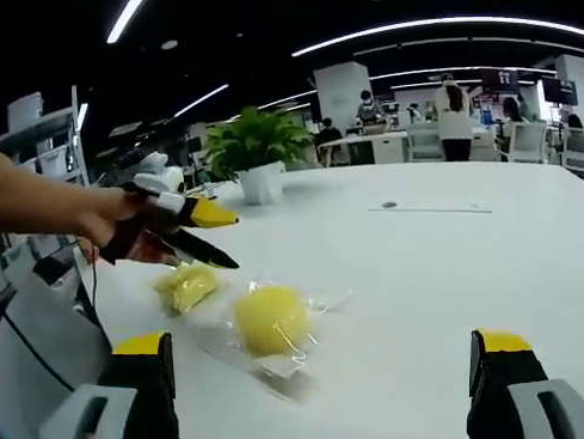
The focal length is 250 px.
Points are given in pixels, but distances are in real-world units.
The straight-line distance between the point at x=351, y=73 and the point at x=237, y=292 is 19.0 ft.
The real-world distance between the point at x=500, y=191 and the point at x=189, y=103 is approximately 20.1 ft.
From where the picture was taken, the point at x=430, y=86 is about 15.9 ft away.
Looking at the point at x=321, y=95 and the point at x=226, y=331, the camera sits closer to the point at x=226, y=331.
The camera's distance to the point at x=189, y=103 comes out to 16.9 ft.
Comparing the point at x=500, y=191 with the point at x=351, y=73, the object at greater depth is the point at x=351, y=73.
